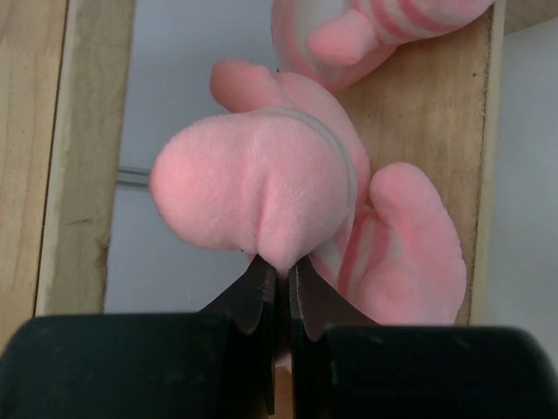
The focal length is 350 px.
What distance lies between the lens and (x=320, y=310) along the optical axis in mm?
79

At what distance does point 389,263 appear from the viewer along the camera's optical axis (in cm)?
18.2

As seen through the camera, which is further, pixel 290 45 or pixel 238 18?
pixel 238 18

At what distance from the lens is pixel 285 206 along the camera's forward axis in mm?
107

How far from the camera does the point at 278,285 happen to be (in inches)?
4.32

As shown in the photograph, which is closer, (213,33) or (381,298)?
(381,298)

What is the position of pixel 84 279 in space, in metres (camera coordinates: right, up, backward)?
(-0.054, -0.019, -0.097)

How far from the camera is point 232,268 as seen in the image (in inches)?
23.46

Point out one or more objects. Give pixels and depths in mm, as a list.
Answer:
- pink striped animal (250, 189): 107 mm

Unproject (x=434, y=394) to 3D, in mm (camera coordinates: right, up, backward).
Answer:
(13, -16, -29)

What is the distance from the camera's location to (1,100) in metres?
0.234

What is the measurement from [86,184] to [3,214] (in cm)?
19.3

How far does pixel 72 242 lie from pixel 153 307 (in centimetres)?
41.3

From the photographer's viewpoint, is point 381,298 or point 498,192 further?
point 498,192

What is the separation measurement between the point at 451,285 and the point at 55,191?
17.9cm

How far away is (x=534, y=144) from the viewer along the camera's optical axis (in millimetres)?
373

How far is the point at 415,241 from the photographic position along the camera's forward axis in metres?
0.186

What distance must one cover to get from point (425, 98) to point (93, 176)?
8.83 inches
